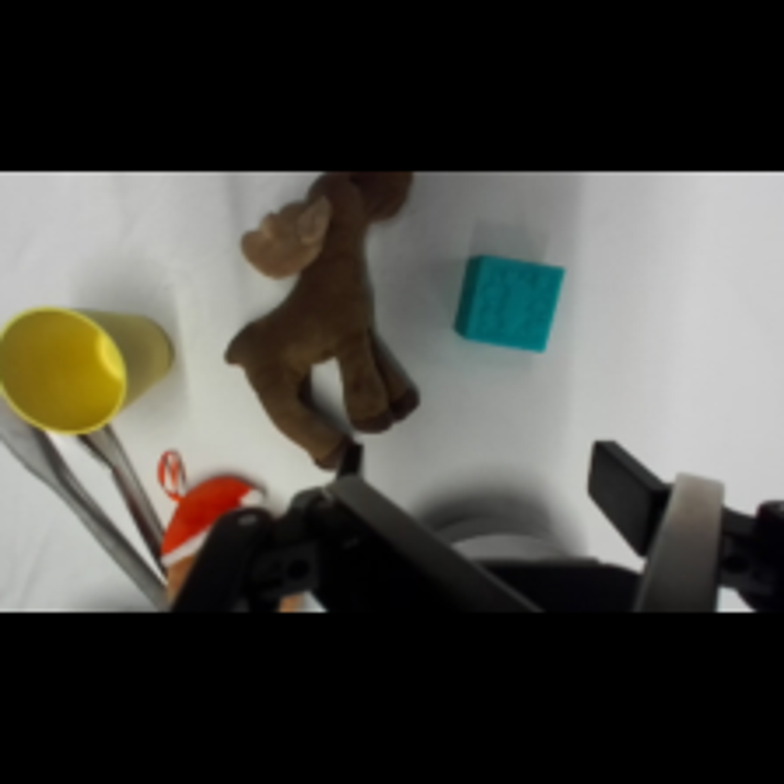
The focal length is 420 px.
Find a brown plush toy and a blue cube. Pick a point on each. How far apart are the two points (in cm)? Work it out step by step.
Brown plush toy: pixel (327, 316), depth ≈ 27.4 cm
Blue cube: pixel (509, 302), depth ≈ 27.0 cm
Offset in the image plane ≈ 11.7 cm
Depth offset = 27.4 − 27.0 = 0.4 cm
Total distance = √(offset in the image plane² + depth offset²) = √(11.7² + 0.4²) = 11.7 cm
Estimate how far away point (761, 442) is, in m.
0.35
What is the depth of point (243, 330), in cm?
29.9
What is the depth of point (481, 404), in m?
0.34
